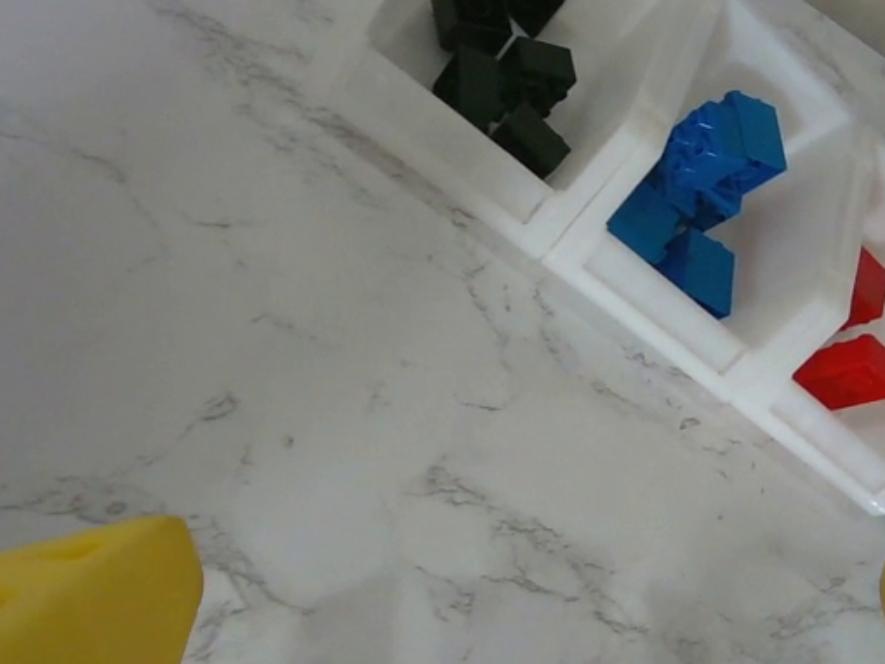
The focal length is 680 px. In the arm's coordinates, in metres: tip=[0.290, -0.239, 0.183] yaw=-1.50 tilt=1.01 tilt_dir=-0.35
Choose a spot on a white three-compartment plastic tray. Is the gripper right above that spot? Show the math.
White three-compartment plastic tray: pixel (661, 35)
Spot straight below the gripper: (265, 581)
Offset right in the image ≈ 0.127 m
Offset up in the image ≈ 0.246 m
Image right, in the arm's axes = (cos(yaw), sin(yaw)) = (cos(-1.50), sin(-1.50)) = (0.071, -0.997)
Image up, in the arm's axes = (-sin(yaw), cos(yaw)) = (0.997, 0.071)
Move = offset right × image right + offset up × image up = 0.127 × (0.071, -0.997) + 0.246 × (0.997, 0.071) = (0.254, -0.109) m
Target = tip + move = (0.290, -0.239) + (0.254, -0.109) = (0.544, -0.348) m
Length of the move = √(0.254² + (-0.109)²) = 0.276 m
Lined up (within 0.02 m)? 0.276 ≥ 0.02, so no
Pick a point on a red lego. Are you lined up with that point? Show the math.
Red lego: pixel (858, 372)
Spot straight below the gripper: (265, 581)
Offset right in the image ≈ 0.263 m
Offset up in the image ≈ 0.108 m
Image right, in the arm's axes = (cos(yaw), sin(yaw)) = (cos(-1.50), sin(-1.50)) = (0.071, -0.997)
Image up, in the arm's axes = (-sin(yaw), cos(yaw)) = (0.997, 0.071)
Move = offset right × image right + offset up × image up = 0.263 × (0.071, -0.997) + 0.108 × (0.997, 0.071) = (0.126, -0.255) m
Target = tip + move = (0.290, -0.239) + (0.126, -0.255) = (0.416, -0.494) m
Length of the move = √(0.126² + (-0.255)²) = 0.284 m
Lined up (within 0.02 m)? 0.284 ≥ 0.02, so no
